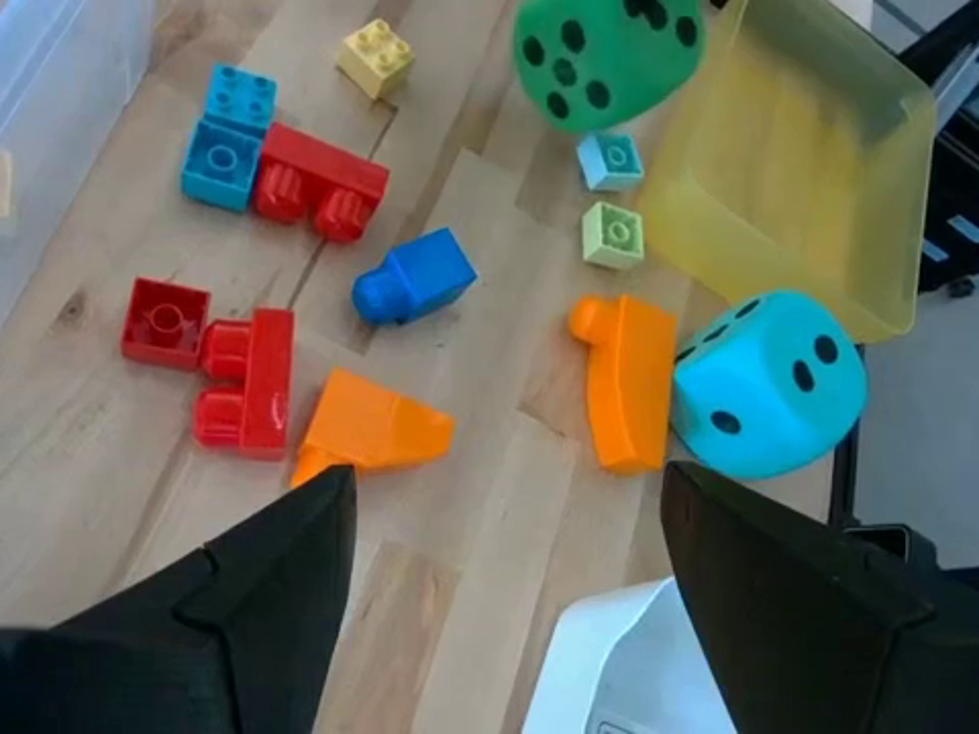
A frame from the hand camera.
If a horizontal line swept up the image from its bottom edge, which would it touch first, the orange block at (x=623, y=327) or the red block at (x=315, y=174)?

the orange block

If the gripper slid straight sideways into the teal die at (x=767, y=400), which side of the teal die at (x=767, y=400), as the camera sees it, would take the hit, right or left?

left

Sweeping left in the camera image, does the gripper travel toward or away from the orange block at (x=623, y=327)?

away from

If this photo were placed immediately to the right of another photo, would the teal die at (x=767, y=400) be closer to the join than to this photo's outer edge?

no

After a horizontal flip of the image, would the orange block at (x=623, y=327) sit on the left side of the blue block at (x=423, y=276)?

yes

